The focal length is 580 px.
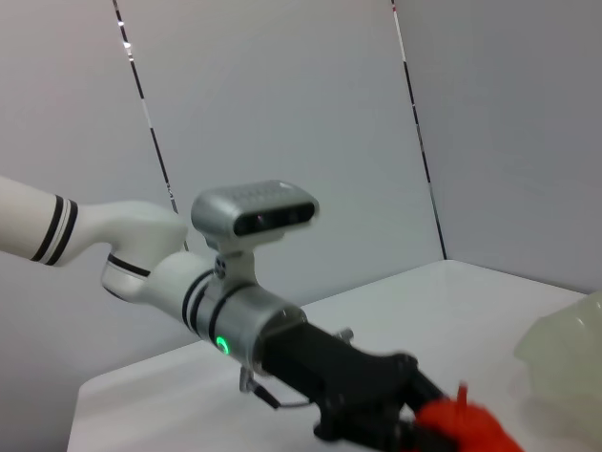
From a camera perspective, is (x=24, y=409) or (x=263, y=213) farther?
(x=24, y=409)

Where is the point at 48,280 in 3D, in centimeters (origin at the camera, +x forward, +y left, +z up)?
(79.5, 34.3, -7.4)

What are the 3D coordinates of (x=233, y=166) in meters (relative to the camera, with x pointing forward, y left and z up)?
(0.850, 0.100, 0.087)

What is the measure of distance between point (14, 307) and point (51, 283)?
0.184 feet

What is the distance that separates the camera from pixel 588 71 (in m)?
0.590

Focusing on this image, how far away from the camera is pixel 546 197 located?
0.702 metres

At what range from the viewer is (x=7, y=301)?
2.574 feet

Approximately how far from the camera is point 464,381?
54.8cm

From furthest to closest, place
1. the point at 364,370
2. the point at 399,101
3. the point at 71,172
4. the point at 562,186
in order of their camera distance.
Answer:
the point at 399,101 > the point at 71,172 > the point at 562,186 > the point at 364,370

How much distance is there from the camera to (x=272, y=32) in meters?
0.843

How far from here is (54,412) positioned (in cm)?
82.0

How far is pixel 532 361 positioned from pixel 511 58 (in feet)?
1.278

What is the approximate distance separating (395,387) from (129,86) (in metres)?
0.598

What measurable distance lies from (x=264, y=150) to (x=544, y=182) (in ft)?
1.272

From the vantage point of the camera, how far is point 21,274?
78.6 cm

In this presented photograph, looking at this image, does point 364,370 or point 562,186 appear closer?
point 364,370

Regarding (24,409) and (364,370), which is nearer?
(364,370)

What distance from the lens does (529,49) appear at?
2.160ft

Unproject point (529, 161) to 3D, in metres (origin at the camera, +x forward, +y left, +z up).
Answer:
(0.709, -0.280, 0.079)

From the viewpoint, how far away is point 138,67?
79.8 cm

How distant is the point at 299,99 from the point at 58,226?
0.456m

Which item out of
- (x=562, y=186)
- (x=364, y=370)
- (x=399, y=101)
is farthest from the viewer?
(x=399, y=101)

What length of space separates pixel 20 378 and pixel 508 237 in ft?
2.282
